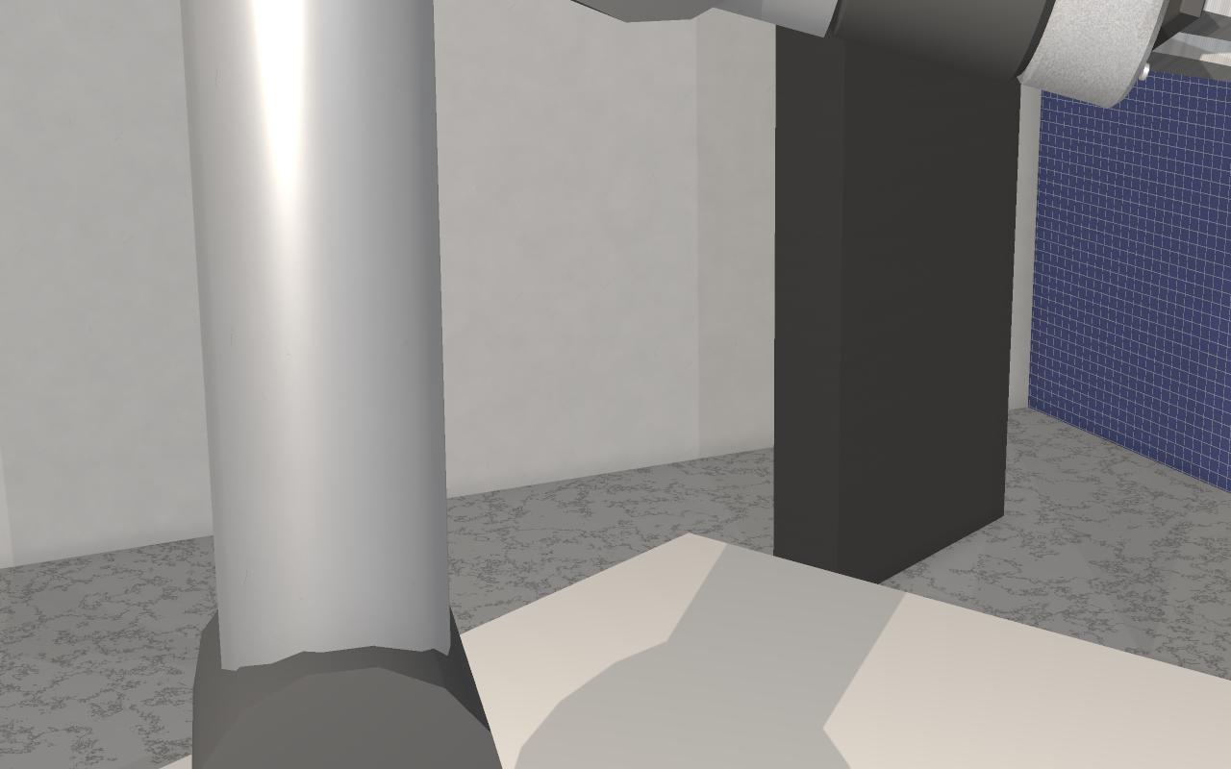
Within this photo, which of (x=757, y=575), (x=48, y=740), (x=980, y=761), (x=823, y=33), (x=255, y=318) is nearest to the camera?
(x=255, y=318)

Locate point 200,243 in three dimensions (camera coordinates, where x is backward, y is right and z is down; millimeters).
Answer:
(-481, -106, -36)

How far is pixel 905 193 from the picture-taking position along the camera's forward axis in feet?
10.72

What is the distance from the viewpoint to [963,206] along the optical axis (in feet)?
11.23

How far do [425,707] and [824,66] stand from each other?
106.19 inches

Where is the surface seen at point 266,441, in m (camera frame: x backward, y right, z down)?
(-0.477, -0.088, 0.014)

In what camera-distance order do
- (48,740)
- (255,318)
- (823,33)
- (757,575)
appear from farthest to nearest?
1. (48,740)
2. (757,575)
3. (823,33)
4. (255,318)

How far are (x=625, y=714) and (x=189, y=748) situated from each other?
6.633 ft

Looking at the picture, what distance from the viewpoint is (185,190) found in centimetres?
354.6

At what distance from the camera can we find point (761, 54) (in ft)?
13.00

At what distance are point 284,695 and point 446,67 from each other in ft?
10.82

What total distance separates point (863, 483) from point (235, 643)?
112.97 inches

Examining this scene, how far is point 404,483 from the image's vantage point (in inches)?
19.25

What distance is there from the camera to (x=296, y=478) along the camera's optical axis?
47.9cm

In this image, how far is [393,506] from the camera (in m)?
0.49

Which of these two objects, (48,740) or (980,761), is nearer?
(980,761)

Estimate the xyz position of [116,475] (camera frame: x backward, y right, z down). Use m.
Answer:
(-3.626, -0.957, 0.175)

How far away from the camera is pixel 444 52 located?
368.3 centimetres

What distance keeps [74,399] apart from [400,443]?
3.22 m

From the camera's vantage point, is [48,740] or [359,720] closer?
[359,720]

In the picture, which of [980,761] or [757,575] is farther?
[757,575]

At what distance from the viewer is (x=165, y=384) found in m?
3.62

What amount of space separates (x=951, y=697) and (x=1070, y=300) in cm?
341.4
